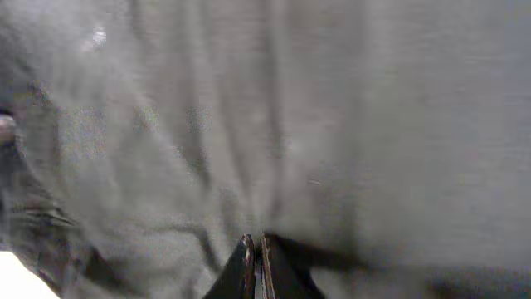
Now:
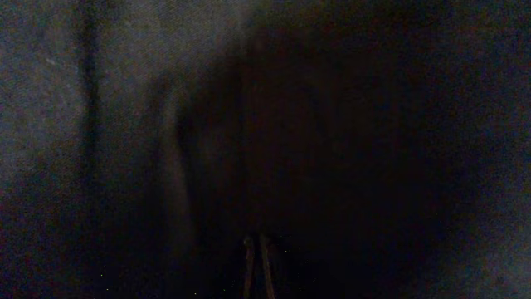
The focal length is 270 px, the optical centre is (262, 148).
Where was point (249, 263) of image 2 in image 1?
on the gripper
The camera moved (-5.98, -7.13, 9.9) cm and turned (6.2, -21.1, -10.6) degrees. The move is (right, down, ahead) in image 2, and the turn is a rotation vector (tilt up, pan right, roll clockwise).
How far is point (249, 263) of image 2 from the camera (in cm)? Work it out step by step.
Same point in image 1: it moves with the camera, so can't triangulate
Depth by eye ≈ 7.0 cm
